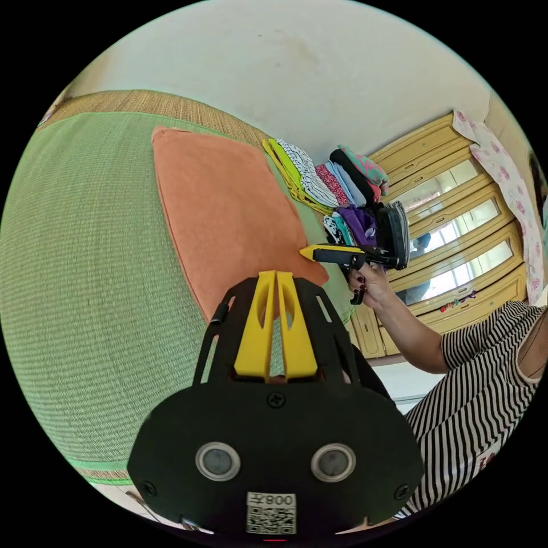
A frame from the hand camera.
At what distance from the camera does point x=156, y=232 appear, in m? About 0.198 metres.
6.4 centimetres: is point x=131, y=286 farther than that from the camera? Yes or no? yes
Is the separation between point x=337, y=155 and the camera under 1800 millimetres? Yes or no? yes
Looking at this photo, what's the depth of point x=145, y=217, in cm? 18.9 centimetres from the camera.
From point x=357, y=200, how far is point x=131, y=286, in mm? About 1143 millimetres apart.
